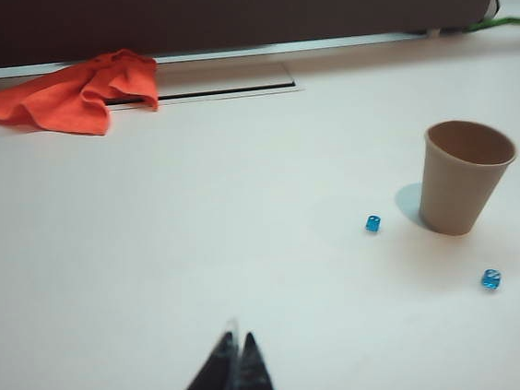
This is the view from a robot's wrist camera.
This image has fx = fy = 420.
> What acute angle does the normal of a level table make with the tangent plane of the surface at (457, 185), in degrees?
Approx. 8 deg.
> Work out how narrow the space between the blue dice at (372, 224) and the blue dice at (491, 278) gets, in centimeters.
Approx. 10 cm.
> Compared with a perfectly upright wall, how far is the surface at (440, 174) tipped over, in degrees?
Approx. 7 deg.
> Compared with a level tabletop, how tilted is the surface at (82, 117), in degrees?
Approx. 10 deg.
